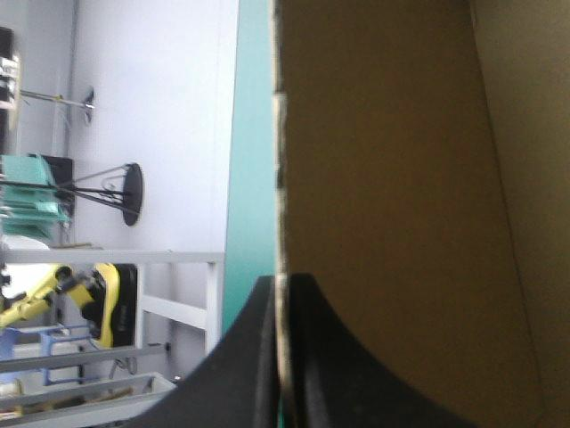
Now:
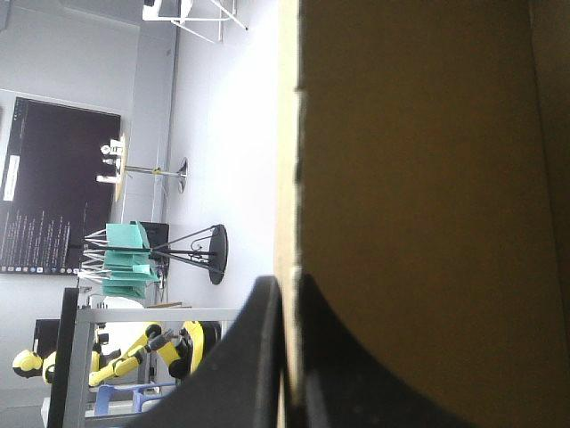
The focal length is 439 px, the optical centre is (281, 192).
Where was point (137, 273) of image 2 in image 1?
[42, 211]
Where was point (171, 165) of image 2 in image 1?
[75, 93]
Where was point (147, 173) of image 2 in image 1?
[47, 101]
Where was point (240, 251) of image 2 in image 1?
[157, 190]
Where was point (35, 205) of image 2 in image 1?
out of view
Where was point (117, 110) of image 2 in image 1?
[8, 23]
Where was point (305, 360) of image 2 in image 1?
on the gripper
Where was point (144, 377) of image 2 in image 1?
[51, 319]
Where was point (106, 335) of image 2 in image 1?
[8, 277]
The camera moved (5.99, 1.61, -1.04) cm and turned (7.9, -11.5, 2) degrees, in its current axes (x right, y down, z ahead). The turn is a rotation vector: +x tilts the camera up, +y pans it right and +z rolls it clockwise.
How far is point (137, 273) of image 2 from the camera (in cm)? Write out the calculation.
Same point in image 1: (42, 211)
Lens distortion: small
Without the rotation = (42, 211) rotated by (-7.9, 11.5, -2) degrees = (145, 275)
Shift in x = 145 - 137 = 8 px, too small to triangulate
Depth by eye ~ 303.3 cm
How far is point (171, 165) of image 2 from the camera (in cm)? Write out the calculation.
Same point in image 1: (75, 93)
Lens distortion: small
Without the rotation = (75, 93) rotated by (-7.9, 11.5, -2) degrees = (175, 165)
Shift in x = 175 - 171 = 4 px, too small to triangulate
Depth by eye ~ 428.6 cm
